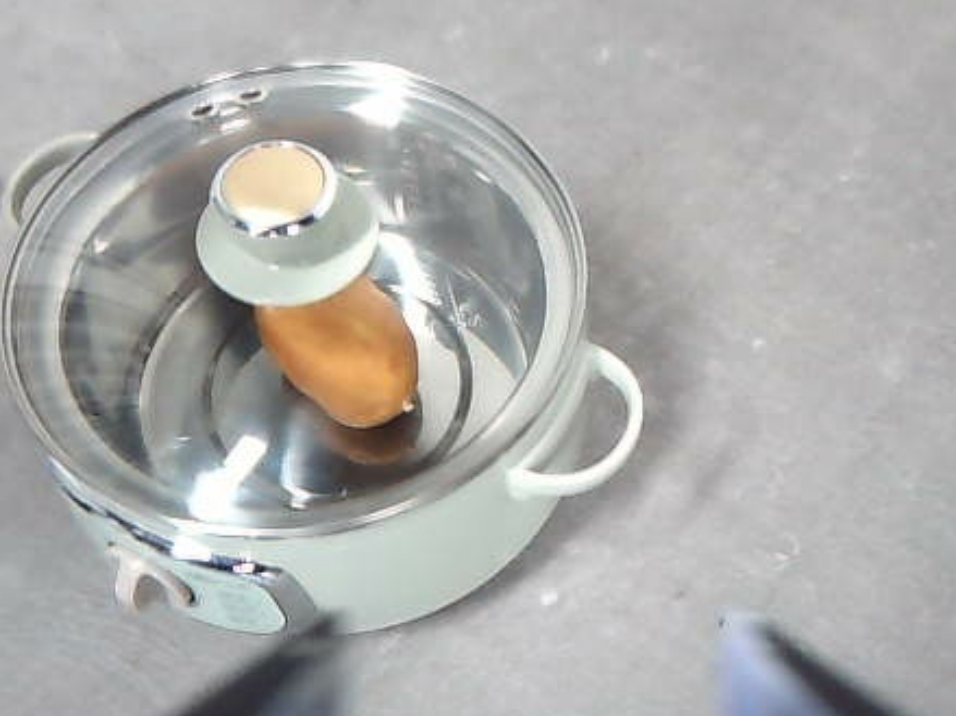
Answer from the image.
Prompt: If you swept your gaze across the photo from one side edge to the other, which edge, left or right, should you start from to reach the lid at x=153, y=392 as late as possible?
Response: right

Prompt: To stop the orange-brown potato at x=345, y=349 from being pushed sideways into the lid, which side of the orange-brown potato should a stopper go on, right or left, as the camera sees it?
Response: left

